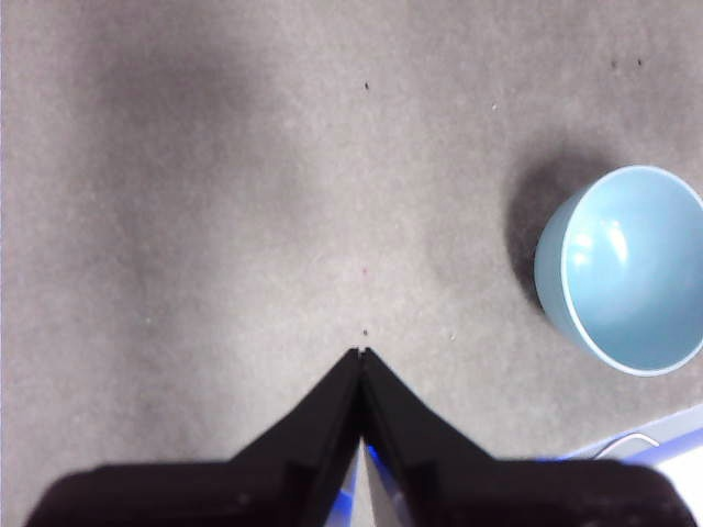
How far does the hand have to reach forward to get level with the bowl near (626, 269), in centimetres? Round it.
22 centimetres

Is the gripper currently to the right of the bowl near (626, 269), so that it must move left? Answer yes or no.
no

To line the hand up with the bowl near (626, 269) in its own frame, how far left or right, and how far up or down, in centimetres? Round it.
18 centimetres right, then 5 centimetres down

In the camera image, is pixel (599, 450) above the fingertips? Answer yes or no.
no

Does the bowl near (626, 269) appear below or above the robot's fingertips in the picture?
above

